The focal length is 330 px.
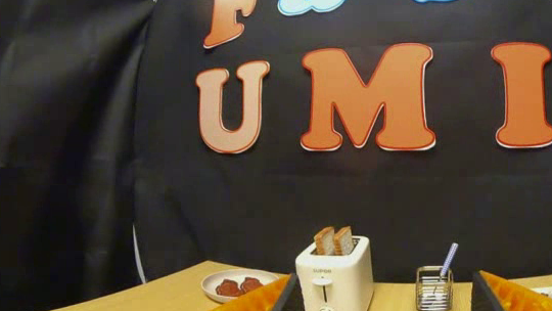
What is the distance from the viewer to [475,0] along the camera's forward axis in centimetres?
66.4

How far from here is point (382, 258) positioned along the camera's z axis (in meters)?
0.759

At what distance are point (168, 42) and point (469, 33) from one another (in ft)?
3.534

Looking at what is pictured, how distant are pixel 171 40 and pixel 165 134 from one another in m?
0.420

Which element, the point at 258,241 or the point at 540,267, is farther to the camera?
the point at 258,241

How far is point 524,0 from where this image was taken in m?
0.599

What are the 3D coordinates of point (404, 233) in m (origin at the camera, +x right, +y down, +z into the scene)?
(0.293, 0.217, 0.733)

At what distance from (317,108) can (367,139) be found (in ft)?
0.531

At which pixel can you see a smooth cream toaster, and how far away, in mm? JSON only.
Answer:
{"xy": [334, 282], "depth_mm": 550}

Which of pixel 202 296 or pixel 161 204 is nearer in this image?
pixel 202 296

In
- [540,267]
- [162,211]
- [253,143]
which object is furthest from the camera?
[162,211]

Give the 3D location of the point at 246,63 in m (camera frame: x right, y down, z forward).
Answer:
(-0.101, -0.313, 0.994)

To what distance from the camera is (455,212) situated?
674mm

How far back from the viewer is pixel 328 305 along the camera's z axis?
0.546 m

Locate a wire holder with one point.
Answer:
(433,292)

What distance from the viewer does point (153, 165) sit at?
1.191 meters

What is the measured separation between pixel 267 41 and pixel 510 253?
94.1 cm

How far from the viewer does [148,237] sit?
3.930ft

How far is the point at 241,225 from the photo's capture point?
99.1 centimetres
